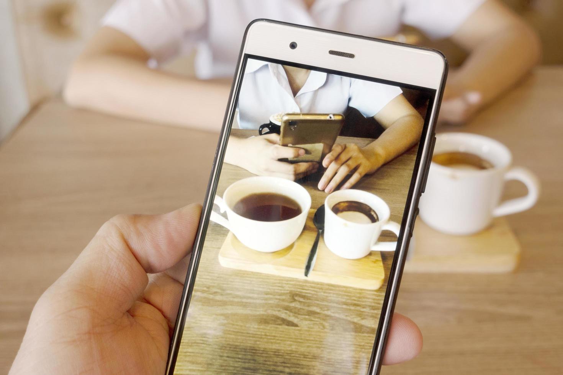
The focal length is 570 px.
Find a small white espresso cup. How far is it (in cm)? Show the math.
Position in the image: (472, 186)
Edges: (420, 209), (522, 167)
Size in pixels = √((522 - 420)² + (209 - 167)²) = 110 px
True size ≈ 9.5 cm
Depth = focal length × true size / size in pixels = 570 × 9.5 / 110 = 49.2 cm
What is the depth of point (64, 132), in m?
0.645
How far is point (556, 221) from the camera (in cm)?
53.1
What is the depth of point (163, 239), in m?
0.417
